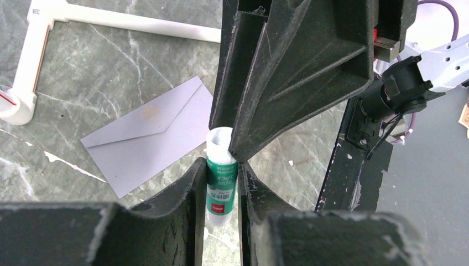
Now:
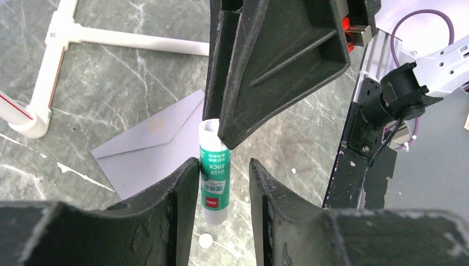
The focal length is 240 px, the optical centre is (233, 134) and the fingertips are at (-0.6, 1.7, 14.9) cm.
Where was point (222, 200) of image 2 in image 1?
[228, 206]
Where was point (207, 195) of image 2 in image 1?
[214, 202]
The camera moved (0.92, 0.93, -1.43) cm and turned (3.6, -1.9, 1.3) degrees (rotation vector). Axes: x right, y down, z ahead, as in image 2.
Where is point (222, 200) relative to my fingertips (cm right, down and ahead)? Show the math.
Match in image 1: (228, 206)
Lens distortion: small
Corrected for the turn = (228, 206) rotated by (-3.6, 1.9, -1.3) degrees = (238, 223)
Shift in y = 223 − 200 = 23 px
Pixels from centre = 223 − 134 = 89 px
Depth = (focal length × move down − pixels from centre × move ahead) / shift = (240 × 0.93 − 89 × (-1.43)) / 23 = (223.2 − (-127.27)) / 23 = 350.47 / 23 = 15.2 cm
Right of the camera = (x − centre x) × depth / focal length = (222 − 233) × 15.2 / 240 = -0.7 cm
Down from the camera = (y − centre y) × depth / focal length = (200 − 134) × 15.2 / 240 = 4.2 cm
Offset = (right, down, depth) − fingertips = (-0.7, 4.2, 15.2) − (-0.6, 1.7, 14.9) = (-0.1, 2.5, 0.3) cm
Between the fingers? maybe
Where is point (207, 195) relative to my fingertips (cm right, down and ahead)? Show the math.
Match in image 1: (214, 202)
Lens distortion: small
Corrected for the turn = (214, 202) rotated by (-3.6, 1.9, -1.3) degrees = (223, 219)
Shift in y = 219 − 195 = 24 px
Pixels from centre = 219 − 134 = 85 px
Depth = (focal length × move down − pixels from centre × move ahead) / shift = (240 × 0.93 − 85 × (-1.43)) / 24 = (223.2 − (-121.55)) / 24 = 344.75 / 24 = 14.4 cm
Right of the camera = (x − centre x) × depth / focal length = (207 − 233) × 14.4 / 240 = -1.6 cm
Down from the camera = (y − centre y) × depth / focal length = (195 − 134) × 14.4 / 240 = 3.7 cm
Offset = (right, down, depth) − fingertips = (-1.6, 3.7, 14.4) − (-0.6, 1.7, 14.9) = (-1.0, 2.0, -0.5) cm
Between the fingers? yes
